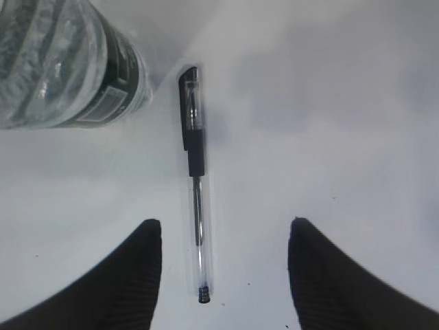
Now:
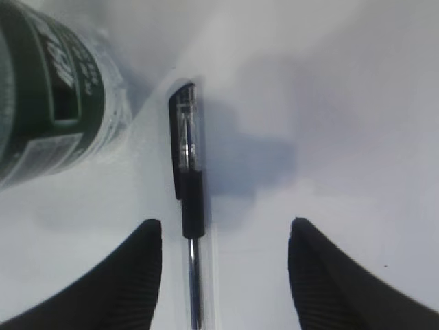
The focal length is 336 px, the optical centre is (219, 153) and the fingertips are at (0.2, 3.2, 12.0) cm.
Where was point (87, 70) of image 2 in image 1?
[130, 52]
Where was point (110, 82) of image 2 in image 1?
[140, 64]
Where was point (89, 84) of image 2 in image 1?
[131, 61]
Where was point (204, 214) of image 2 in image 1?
[204, 160]
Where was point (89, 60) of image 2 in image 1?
[130, 47]
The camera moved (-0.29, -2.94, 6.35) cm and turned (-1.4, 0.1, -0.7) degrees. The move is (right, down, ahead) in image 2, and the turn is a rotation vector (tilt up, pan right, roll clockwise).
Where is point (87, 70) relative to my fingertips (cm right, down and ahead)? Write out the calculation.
Same point in image 1: (130, 52)
Lens distortion: small
With the camera's turn undone = (130, 52) rotated by (1.4, -0.1, 0.7) degrees = (130, 42)
Disparity in x = 130 - 87 = 43 px
Pixels from centre = 130 - 219 = -89 px
Depth = (focal length * move right - pixels from centre * move ahead) / disparity = (336 * (-0.29) - (-89) * 6.35) / 43 = (-97.44 - (-565.15)) / 43 = 467.71 / 43 = 10.9 cm
Right of the camera = (x - centre x) * depth / focal length = (87 - 219) * 10.9 / 336 = -4.3 cm
Down from the camera = (y - centre y) * depth / focal length = (70 - 153) * 10.9 / 336 = -2.7 cm
From the fingertips = (right, down, depth) - fingertips = (-4.3, -2.7, 10.9) - (0.2, 3.2, 12.0) = (-4.5, -5.9, -1.1) cm
Is that point where the fingertips would close? no
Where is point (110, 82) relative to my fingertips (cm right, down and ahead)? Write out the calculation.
Same point in image 1: (140, 64)
Lens distortion: small
With the camera's turn undone = (140, 64) rotated by (1.4, -0.1, 0.7) degrees = (140, 54)
Disparity in x = 140 - 110 = 30 px
Pixels from centre = 140 - 219 = -79 px
Depth = (focal length * move right - pixels from centre * move ahead) / disparity = (336 * (-0.29) - (-79) * 6.35) / 30 = (-97.44 - (-501.65)) / 30 = 404.21 / 30 = 13.5 cm
Right of the camera = (x - centre x) * depth / focal length = (110 - 219) * 13.5 / 336 = -4.4 cm
Down from the camera = (y - centre y) * depth / focal length = (82 - 153) * 13.5 / 336 = -2.9 cm
From the fingertips = (right, down, depth) - fingertips = (-4.4, -2.9, 13.5) - (0.2, 3.2, 12.0) = (-4.6, -6.1, 1.5) cm
Is that point where the fingertips would close? no
